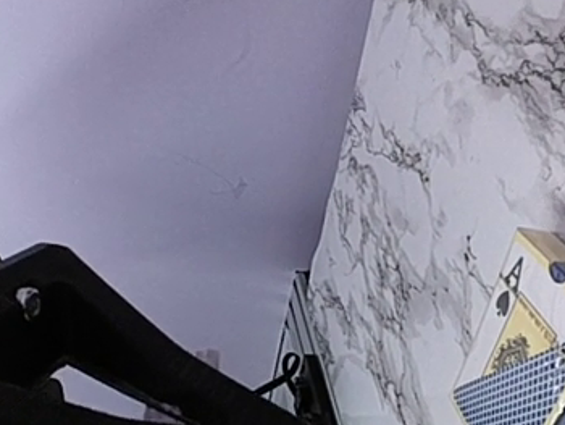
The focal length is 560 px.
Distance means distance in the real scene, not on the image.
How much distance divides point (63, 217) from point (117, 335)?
0.506 meters

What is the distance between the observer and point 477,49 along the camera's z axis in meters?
0.285

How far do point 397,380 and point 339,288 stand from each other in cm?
14.9

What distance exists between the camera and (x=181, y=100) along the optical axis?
0.523 m

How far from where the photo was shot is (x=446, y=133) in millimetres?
315

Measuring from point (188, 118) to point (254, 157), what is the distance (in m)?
0.078

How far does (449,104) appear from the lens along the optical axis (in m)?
0.313

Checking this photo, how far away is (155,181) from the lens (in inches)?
22.16

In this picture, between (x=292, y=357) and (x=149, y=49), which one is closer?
(x=149, y=49)

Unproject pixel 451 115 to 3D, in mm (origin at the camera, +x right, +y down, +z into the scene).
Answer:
(97, -58, 312)

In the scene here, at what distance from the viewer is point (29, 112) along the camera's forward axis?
50.4cm

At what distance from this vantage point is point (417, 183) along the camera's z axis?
1.145 ft

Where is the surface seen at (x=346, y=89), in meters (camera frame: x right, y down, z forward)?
(0.061, -0.120, 0.533)

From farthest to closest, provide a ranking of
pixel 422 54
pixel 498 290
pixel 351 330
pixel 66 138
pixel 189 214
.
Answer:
pixel 189 214
pixel 66 138
pixel 351 330
pixel 422 54
pixel 498 290

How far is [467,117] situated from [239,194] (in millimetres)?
328

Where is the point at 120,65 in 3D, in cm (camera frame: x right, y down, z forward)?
(-15.1, -13.9, 49.6)

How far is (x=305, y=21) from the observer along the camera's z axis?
496 mm

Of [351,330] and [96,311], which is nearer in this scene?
[96,311]

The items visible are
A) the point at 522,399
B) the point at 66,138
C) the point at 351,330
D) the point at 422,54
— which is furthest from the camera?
the point at 66,138

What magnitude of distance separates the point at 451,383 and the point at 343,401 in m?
0.186

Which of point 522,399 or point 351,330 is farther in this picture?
point 351,330

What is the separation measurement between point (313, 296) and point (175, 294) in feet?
0.572

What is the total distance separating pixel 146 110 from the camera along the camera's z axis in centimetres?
52.3
